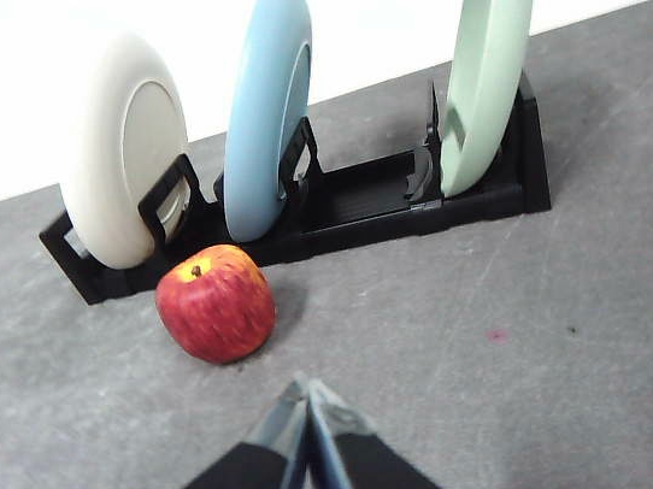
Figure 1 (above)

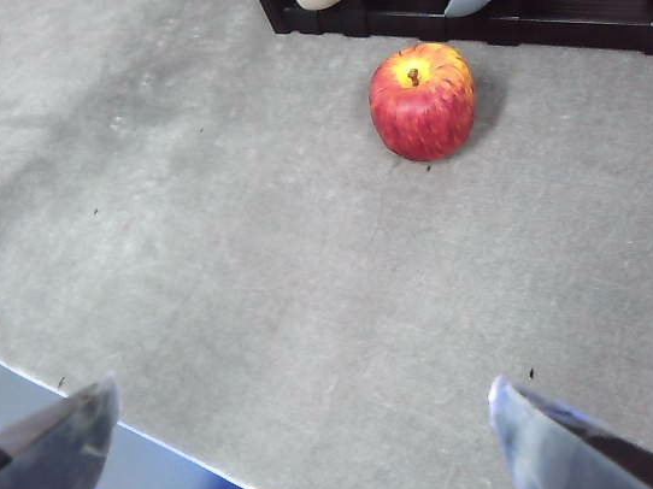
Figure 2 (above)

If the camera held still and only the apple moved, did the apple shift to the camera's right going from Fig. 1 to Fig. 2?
yes

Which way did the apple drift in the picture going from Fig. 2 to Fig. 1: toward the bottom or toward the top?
toward the bottom

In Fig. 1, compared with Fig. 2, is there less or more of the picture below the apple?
less

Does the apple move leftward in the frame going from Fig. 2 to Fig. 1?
yes

